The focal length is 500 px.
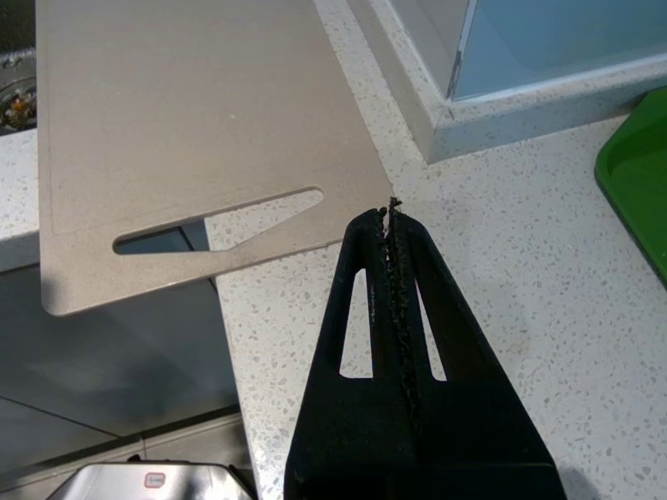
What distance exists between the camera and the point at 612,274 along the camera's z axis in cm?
32.4

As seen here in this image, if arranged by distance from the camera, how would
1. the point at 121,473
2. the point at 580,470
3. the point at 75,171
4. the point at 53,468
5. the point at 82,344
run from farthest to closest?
the point at 53,468 → the point at 121,473 → the point at 82,344 → the point at 75,171 → the point at 580,470

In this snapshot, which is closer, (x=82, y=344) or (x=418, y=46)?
(x=418, y=46)

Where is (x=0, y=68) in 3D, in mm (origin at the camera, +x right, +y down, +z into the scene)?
(-494, -269, 735)

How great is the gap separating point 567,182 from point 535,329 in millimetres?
116

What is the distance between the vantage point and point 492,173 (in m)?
0.358

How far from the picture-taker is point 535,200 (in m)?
0.348

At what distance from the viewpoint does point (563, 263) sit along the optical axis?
32.7 cm

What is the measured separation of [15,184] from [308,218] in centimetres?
22.6

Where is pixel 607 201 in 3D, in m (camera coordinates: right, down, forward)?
(0.191, -0.034, 0.344)

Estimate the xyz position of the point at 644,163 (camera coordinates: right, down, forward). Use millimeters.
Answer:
(228, -63, 360)

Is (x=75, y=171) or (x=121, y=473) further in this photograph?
(x=121, y=473)

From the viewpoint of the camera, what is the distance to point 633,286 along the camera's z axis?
1.050 feet

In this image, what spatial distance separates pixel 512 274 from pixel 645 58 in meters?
0.186

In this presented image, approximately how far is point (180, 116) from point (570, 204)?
29.8 centimetres

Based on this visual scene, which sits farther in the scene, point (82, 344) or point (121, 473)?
point (121, 473)

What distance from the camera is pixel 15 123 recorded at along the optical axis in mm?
691

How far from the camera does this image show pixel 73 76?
0.414m

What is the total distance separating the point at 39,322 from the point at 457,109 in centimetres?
42.4

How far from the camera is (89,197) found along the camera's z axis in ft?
1.180

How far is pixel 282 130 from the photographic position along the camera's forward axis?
1.235 feet

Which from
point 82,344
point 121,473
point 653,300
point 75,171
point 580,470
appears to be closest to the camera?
point 580,470

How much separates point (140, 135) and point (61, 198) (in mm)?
74
